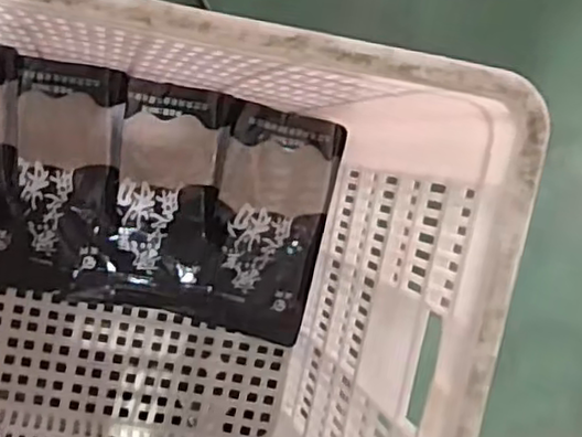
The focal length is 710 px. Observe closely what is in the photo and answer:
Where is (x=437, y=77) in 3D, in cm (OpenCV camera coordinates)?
(8.9, -8.8, 46.5)

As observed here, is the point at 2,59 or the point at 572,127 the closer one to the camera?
the point at 2,59

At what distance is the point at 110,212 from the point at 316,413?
0.295 metres

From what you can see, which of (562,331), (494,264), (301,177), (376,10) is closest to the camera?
(494,264)

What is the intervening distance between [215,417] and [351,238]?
26.8 centimetres

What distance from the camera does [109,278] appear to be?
758 mm

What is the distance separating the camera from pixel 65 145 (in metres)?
0.690

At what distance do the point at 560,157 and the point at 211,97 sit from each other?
935 millimetres

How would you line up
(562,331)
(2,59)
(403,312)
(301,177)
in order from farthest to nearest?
(562,331)
(301,177)
(2,59)
(403,312)

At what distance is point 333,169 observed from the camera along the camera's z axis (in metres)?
0.794

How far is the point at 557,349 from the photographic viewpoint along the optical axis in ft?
4.948

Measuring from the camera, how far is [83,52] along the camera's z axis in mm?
673

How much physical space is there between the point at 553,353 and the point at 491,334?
1.096 m

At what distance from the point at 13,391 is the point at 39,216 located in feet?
0.663

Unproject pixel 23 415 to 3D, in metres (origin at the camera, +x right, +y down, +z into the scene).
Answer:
(-0.291, 0.216, 0.743)

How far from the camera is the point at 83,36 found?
670 millimetres

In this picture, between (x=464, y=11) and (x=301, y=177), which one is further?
(x=464, y=11)

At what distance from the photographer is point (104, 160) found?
27.78 inches

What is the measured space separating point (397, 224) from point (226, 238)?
19.9 cm

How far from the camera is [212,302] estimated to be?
0.797 m

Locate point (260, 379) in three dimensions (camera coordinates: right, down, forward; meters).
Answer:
(-0.037, 0.186, 0.833)

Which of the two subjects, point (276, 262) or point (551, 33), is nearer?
point (276, 262)

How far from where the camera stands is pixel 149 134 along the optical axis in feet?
2.321
